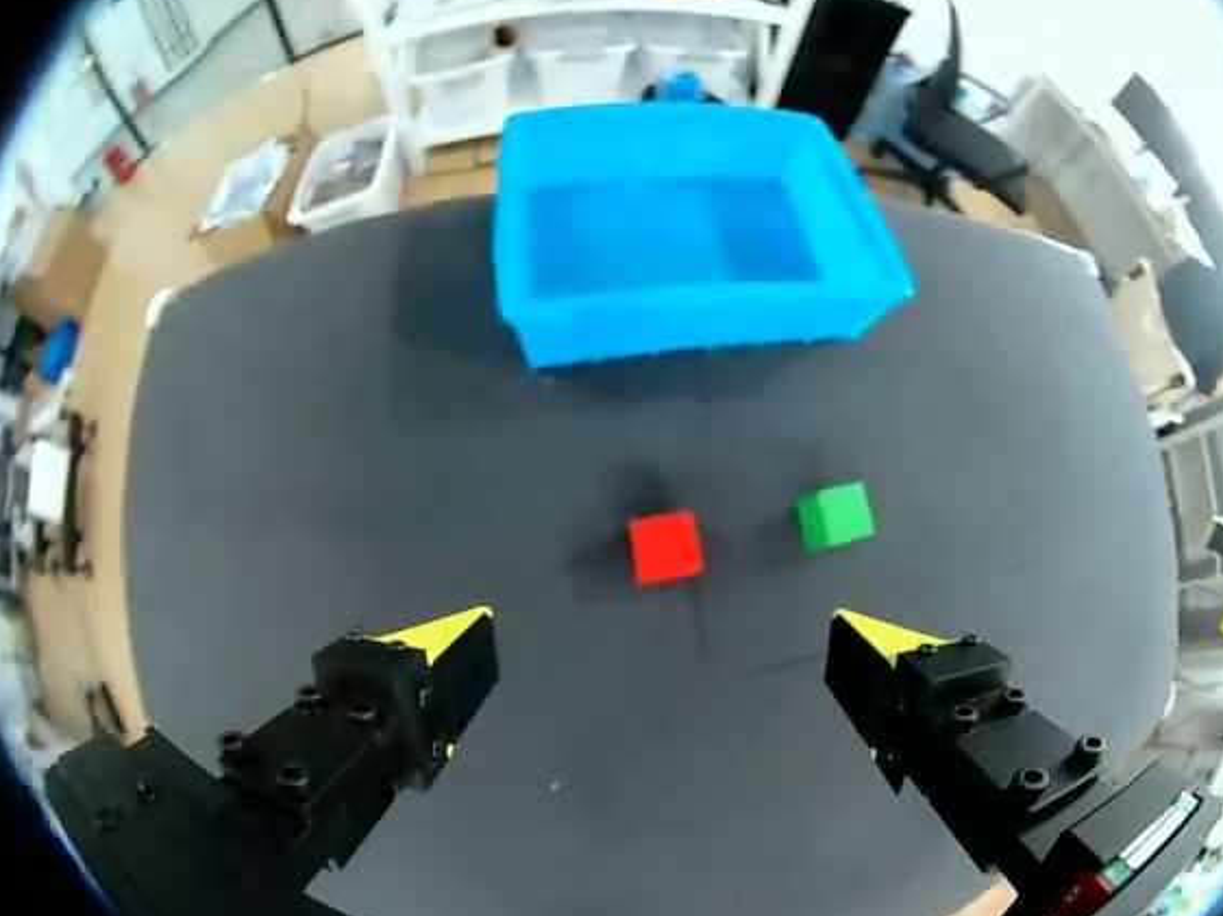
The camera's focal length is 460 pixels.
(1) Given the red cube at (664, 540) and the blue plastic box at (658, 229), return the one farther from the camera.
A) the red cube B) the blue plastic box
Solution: B
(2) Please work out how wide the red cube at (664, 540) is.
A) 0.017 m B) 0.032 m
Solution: B
